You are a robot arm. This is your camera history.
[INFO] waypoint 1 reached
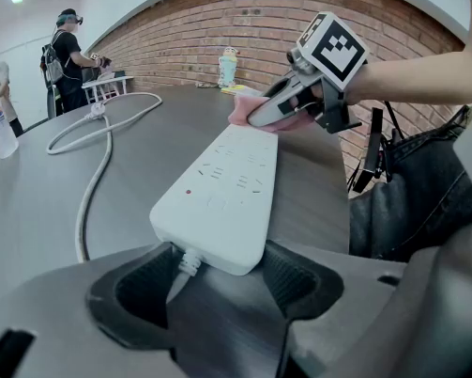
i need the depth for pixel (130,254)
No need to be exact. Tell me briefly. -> Looks like 6 centimeters.
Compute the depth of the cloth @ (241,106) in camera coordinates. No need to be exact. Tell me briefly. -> 20 centimeters from the camera.
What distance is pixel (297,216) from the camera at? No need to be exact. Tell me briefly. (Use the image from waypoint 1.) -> 15 centimeters or so.
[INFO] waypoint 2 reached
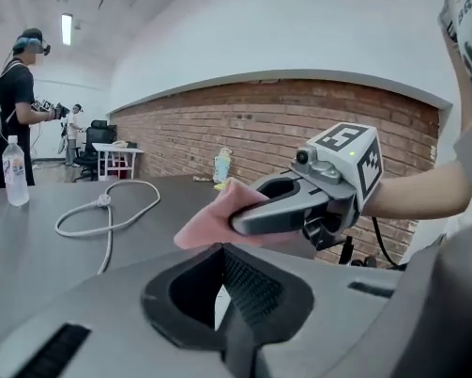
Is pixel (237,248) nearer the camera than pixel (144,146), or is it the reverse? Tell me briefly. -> Pixel (237,248).
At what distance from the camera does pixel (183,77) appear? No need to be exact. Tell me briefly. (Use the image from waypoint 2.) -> Maybe 93 centimeters.
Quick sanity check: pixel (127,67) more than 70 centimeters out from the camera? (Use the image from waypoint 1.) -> Yes.
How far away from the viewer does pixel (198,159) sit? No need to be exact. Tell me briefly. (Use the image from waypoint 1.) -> About 14 centimeters.
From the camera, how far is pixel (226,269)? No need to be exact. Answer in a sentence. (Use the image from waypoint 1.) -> It's 10 centimeters away.
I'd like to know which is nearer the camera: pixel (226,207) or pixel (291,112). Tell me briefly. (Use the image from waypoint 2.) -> Pixel (226,207), it seems.
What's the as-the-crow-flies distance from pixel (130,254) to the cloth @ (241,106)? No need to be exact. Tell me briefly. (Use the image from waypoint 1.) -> Roughly 23 centimeters in a straight line.
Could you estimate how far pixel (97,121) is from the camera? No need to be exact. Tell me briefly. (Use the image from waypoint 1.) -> Approximately 23 centimeters.
